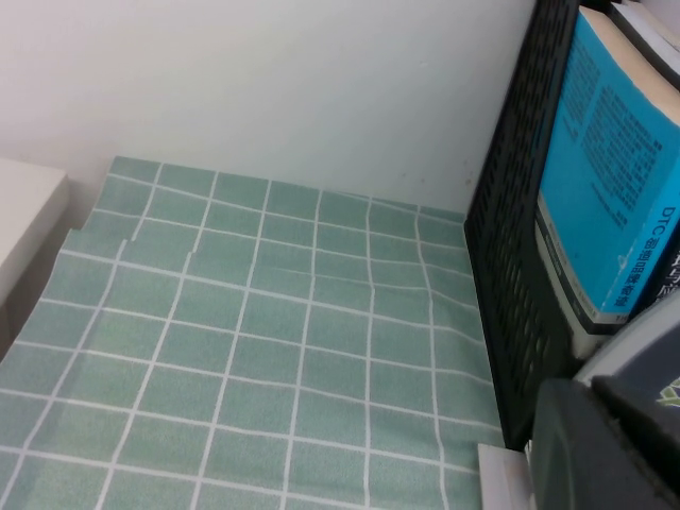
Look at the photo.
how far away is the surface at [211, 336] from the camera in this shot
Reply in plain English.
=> The distance from the camera to the surface at [211, 336] is 490 mm.
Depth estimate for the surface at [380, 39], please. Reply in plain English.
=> Looking through the camera, the surface at [380, 39] is about 580 mm away.
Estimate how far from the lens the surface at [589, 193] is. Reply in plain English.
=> The depth of the surface at [589, 193] is 390 mm.
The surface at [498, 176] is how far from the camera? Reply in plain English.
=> Relative to the camera, the surface at [498, 176] sits at a depth of 594 mm.
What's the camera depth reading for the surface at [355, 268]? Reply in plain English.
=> The z-distance from the camera to the surface at [355, 268] is 600 mm.
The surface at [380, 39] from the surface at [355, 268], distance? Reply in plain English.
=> In the real scene, the surface at [380, 39] and the surface at [355, 268] are separated by 207 mm, point to point.
